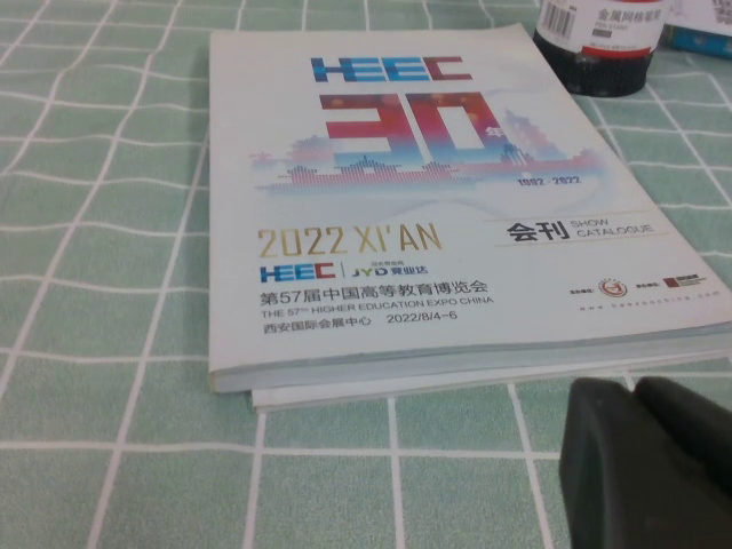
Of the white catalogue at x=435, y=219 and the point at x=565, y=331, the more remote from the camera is the white catalogue at x=435, y=219.
